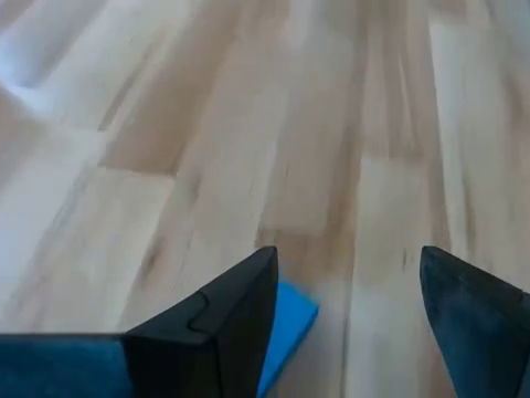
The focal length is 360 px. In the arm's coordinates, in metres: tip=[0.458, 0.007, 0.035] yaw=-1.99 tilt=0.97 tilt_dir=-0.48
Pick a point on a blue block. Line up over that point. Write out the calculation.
Blue block: pixel (288, 333)
Where the gripper would land: (336, 310)
Offset right in the picture ~ -0.019 m
Offset up in the picture ~ -0.012 m
Picture right, in the arm's axes = (cos(yaw), sin(yaw)) = (cos(-1.99), sin(-1.99)) = (-0.407, -0.913)
Picture up, in the arm's axes = (-sin(yaw), cos(yaw)) = (0.913, -0.407)
Move = offset right * picture right + offset up * picture up = -0.019 * (-0.407, -0.913) + (-0.012) * (0.913, -0.407) = (-0.003, 0.022) m
New position = tip + move = (0.458, 0.007) + (-0.003, 0.022) = (0.455, 0.029) m
Length of the move = sqrt((-0.003)**2 + 0.022**2) = 0.022 m
Lined up before the move (within 0.02 m)? 0.022 >= 0.02, so no
